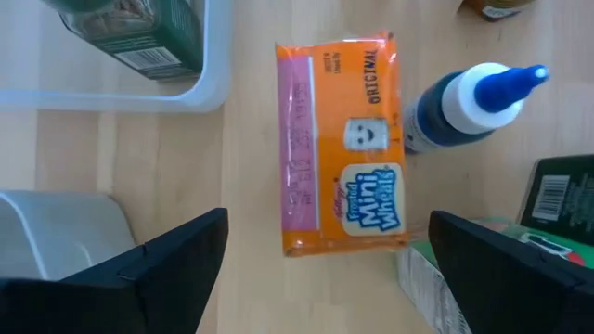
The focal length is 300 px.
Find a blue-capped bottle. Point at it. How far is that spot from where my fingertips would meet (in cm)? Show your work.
Where the fingertips would meet: at (327, 222), depth ≈ 11.0 cm
Blue-capped bottle: at (471, 103), depth ≈ 11.9 cm
Forward = object depth - fingertip depth = 11.9 - 11.0 = 0.9 cm
Right of the fingertips ≈ 5.8 cm
Down from the fingertips ≈ -4.6 cm
Total distance = sqrt(forward^2 + right^2 + down^2) = sqrt(0.9^2 + 5.8^2 + (-4.6)^2) = 7.5 cm
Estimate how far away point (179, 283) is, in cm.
7.3
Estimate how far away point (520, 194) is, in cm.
21.1
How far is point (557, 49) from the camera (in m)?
0.212
